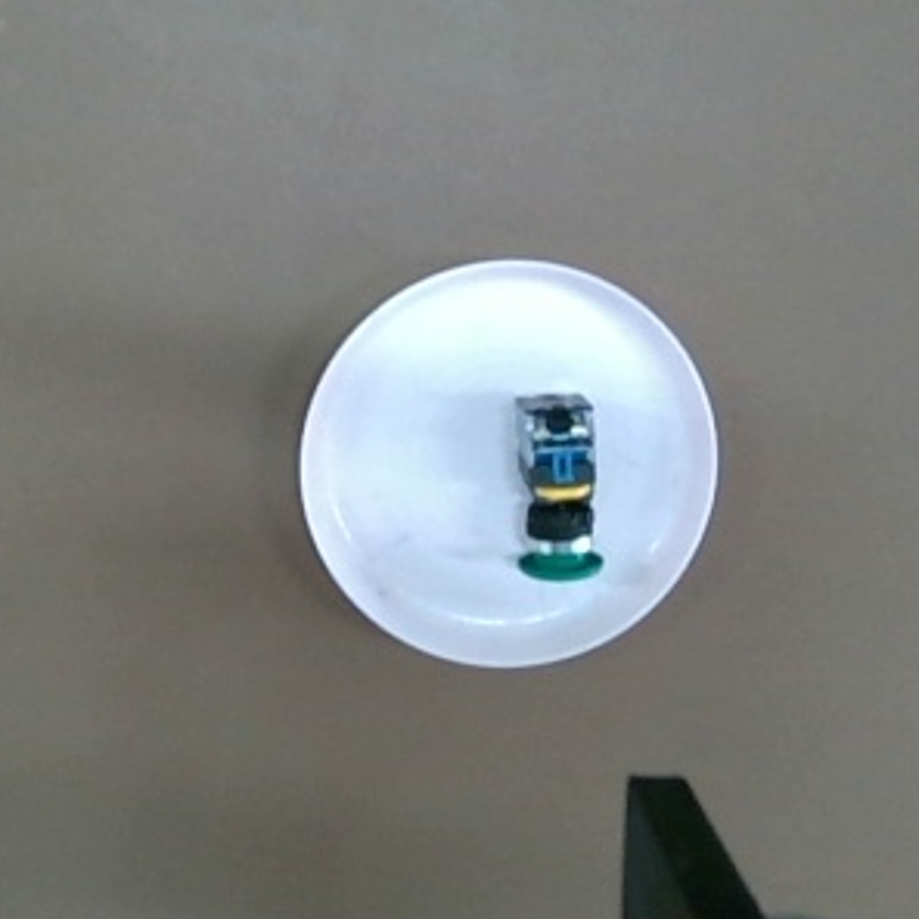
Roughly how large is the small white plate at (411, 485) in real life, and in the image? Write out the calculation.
Real size ≈ 18.8 cm
Edge pixels: (302, 464), (715, 464)
Apparent size = 715 − 302 = 413 px
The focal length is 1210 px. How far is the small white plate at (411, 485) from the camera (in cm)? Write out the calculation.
Depth = focal length × real size ÷ apparent size = 1210 × 18.8 ÷ 413 = 55.1 cm
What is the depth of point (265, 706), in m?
0.572
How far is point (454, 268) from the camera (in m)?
0.540
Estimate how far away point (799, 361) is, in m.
0.549
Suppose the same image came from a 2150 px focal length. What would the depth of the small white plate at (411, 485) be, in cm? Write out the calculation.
Depth = focal length × real size ÷ apparent size = 2150 × 18.8 ÷ 413 = 97.9 cm
